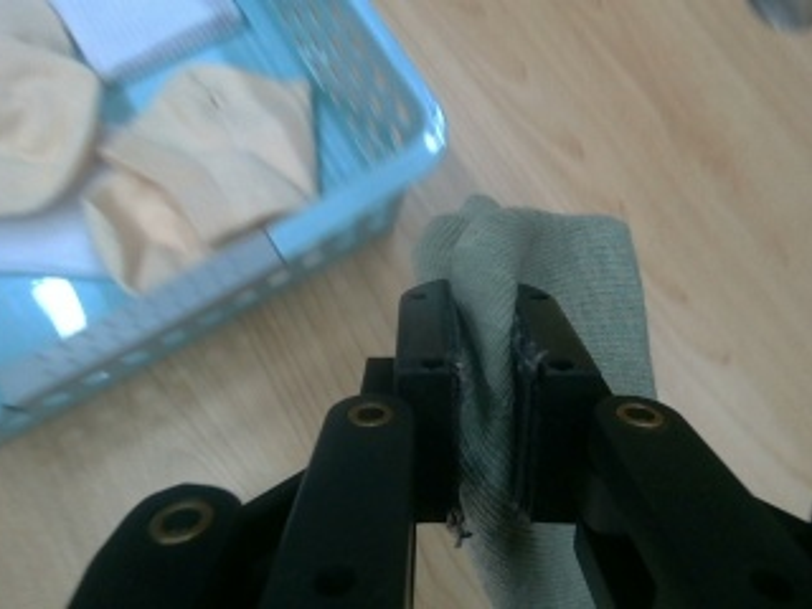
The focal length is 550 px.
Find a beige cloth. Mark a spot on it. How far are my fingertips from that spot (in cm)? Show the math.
Where the fingertips would meet: pixel (461, 336), depth ≈ 11.2 cm
Beige cloth: pixel (211, 158), depth ≈ 23.3 cm
Forward = object depth − fingertip depth = 23.3 − 11.2 = 12.1 cm
Right of the fingertips ≈ -9.6 cm
Down from the fingertips ≈ -6.8 cm
Distance = √(forward² + right² + down²) = √(12.1² + (-9.6)² + (-6.8)²) = 16.9 cm
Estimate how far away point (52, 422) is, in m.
0.214
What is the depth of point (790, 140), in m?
0.285
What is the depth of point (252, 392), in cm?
22.6
